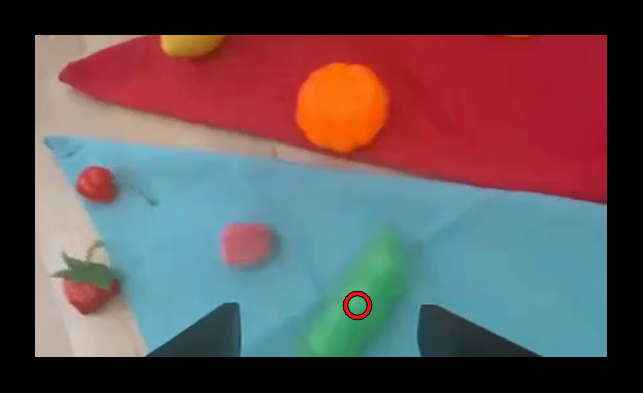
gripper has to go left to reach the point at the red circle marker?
No

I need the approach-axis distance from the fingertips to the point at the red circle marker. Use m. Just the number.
0.101

